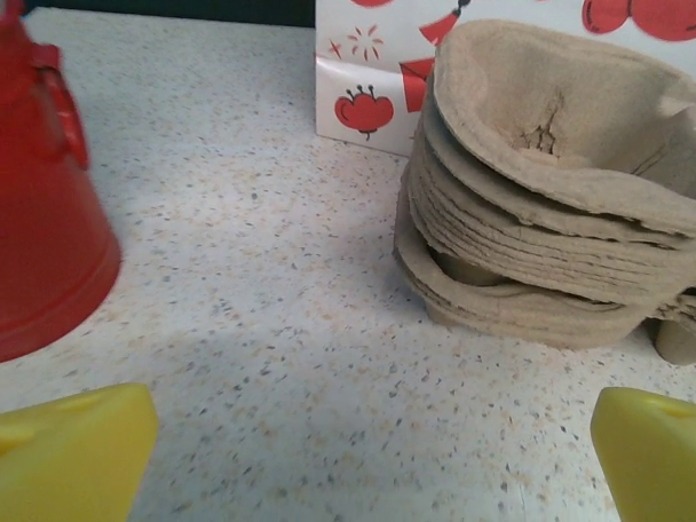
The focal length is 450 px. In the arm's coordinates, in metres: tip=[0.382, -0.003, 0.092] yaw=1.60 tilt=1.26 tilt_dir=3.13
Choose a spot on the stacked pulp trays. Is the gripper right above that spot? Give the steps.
Stacked pulp trays: at (551, 235)
Going straight down, the gripper lands at: (345, 514)
Error right in the picture ≈ 0.049 m
Error up in the picture ≈ 0.049 m
Picture right, in the arm's axes = (cos(yaw), sin(yaw)) = (cos(1.60), sin(1.60)) = (-0.029, 1.000)
Picture up, in the arm's axes = (-sin(yaw), cos(yaw)) = (-1.000, -0.029)
Move = error right × picture right + error up × picture up = 0.049 × (-0.029, 1.000) + 0.049 × (-1.000, -0.029) = (-0.050, 0.048) m
Goal = tip + move = (0.382, -0.003) + (-0.050, 0.048) = (0.332, 0.045) m
Distance to move = √((-0.050)² + 0.048²) = 0.069 m
Lined up (within 0.02 m)? 0.069 ≥ 0.02, so no
